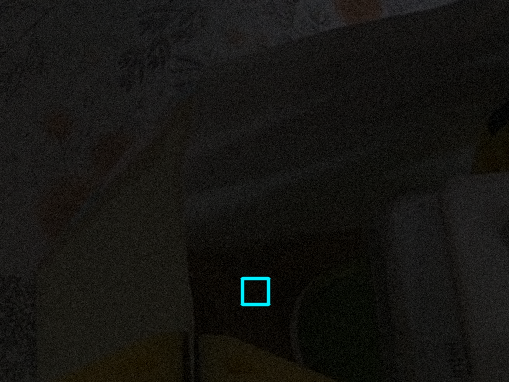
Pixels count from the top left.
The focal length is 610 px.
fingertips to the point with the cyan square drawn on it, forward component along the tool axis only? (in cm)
The point with the cyan square drawn on it: 18.2 cm.

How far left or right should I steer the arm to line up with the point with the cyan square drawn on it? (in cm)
Looks like 3.7 cm to the right.

